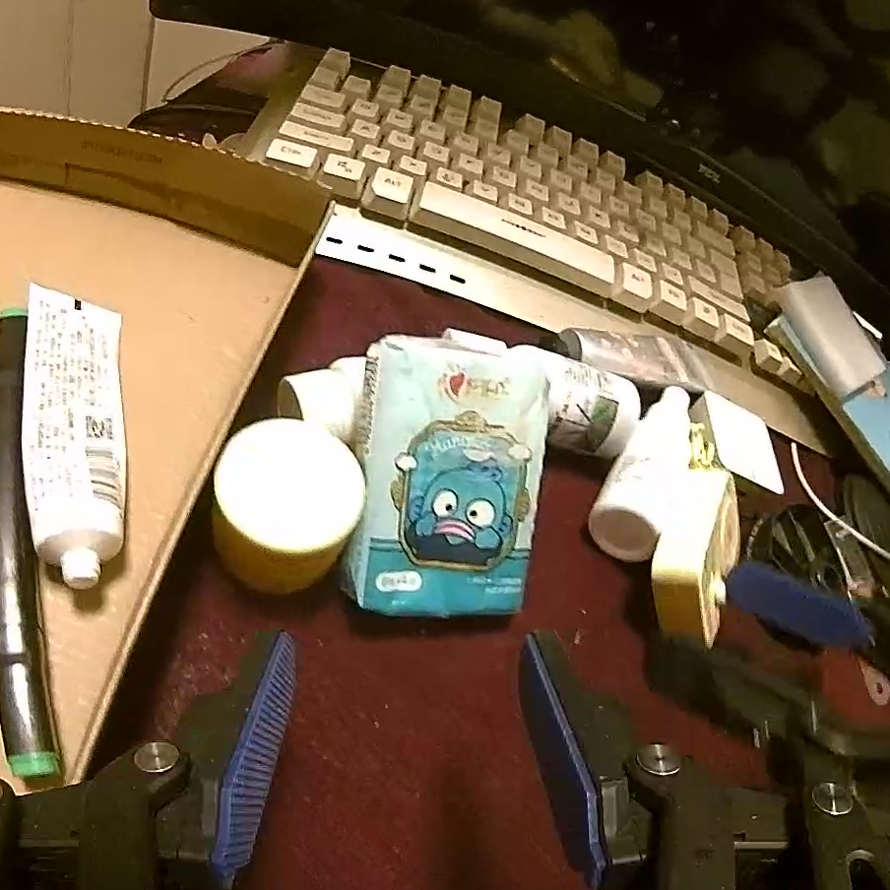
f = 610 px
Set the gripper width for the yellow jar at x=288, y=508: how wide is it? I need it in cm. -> 3.8 centimetres
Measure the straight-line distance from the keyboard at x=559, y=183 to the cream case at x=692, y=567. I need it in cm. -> 22.5 centimetres
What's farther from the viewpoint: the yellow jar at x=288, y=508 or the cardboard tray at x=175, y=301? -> The cardboard tray
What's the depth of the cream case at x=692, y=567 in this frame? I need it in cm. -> 18.1 centimetres
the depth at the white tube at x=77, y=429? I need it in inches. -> 6.1 inches
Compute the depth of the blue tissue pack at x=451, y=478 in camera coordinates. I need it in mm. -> 168 millimetres
